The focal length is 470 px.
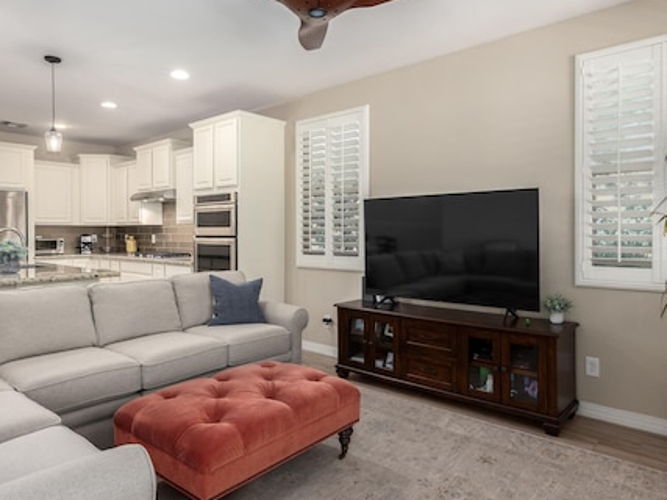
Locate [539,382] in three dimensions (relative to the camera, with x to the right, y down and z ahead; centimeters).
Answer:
(128, 82, 291)

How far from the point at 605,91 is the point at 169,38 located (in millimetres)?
3066

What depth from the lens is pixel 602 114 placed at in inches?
120

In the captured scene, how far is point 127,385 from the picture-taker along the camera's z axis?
2.64 meters

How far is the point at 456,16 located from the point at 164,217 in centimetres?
518

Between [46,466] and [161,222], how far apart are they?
18.6 ft

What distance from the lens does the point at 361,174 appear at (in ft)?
14.3

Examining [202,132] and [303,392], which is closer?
[303,392]

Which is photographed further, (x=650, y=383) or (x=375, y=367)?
(x=375, y=367)

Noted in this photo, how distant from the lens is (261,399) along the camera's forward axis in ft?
7.22

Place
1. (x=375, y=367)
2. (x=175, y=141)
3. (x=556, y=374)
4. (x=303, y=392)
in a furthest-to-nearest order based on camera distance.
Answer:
(x=175, y=141) > (x=375, y=367) > (x=556, y=374) > (x=303, y=392)

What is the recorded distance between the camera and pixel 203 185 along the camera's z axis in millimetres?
5106

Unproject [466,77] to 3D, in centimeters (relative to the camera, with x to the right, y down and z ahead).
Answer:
(105, -137, 366)

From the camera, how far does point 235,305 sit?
11.8 feet

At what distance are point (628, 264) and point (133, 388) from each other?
3.10m

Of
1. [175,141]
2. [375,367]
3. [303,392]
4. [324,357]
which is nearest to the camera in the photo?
[303,392]

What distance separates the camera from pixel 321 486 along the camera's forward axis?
7.54ft

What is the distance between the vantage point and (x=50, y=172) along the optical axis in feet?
22.2

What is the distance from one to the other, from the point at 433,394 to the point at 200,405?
6.27 ft

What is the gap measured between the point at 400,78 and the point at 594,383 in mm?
2828

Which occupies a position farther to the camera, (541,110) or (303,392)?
(541,110)

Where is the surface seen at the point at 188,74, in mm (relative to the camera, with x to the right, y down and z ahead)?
(-1317, -1594, 4199)

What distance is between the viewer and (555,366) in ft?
9.36
